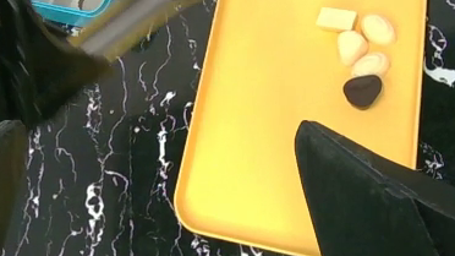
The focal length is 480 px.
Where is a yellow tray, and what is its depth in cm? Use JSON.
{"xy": [274, 75], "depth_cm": 50.4}
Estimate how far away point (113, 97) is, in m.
0.610
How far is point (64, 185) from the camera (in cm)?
59.4
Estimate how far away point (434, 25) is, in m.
0.445
